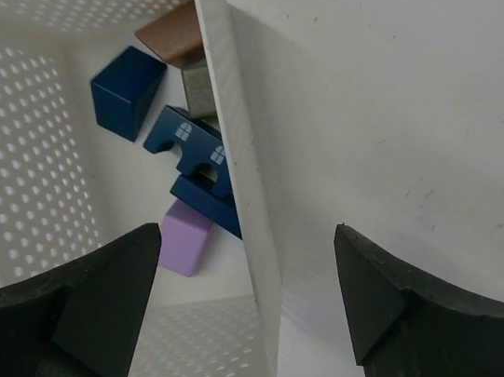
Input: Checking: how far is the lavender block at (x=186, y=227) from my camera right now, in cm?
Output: I'd estimate 23.3 centimetres.
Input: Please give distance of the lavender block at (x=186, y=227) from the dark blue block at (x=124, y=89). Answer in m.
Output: Roughly 0.092 metres in a straight line.
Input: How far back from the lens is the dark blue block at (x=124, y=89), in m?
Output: Looks like 0.215 metres.
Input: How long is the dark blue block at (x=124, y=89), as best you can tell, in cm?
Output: It's about 5.4 centimetres long.
